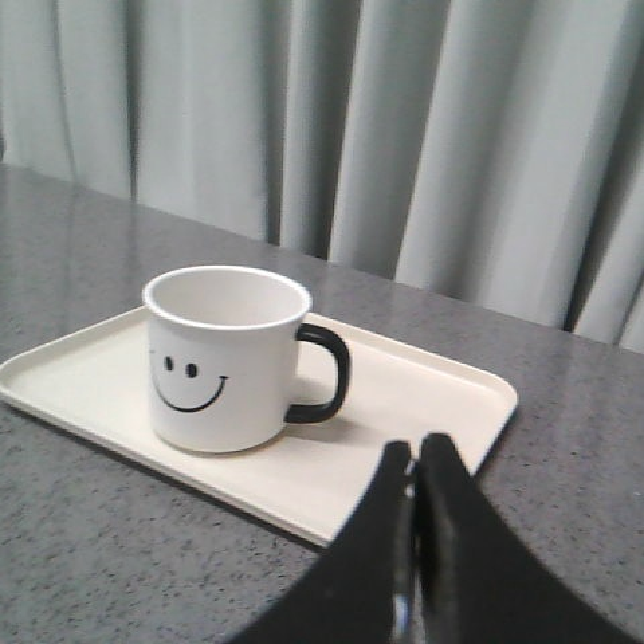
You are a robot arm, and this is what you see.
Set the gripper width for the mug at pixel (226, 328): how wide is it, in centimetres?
11.1 cm or so.

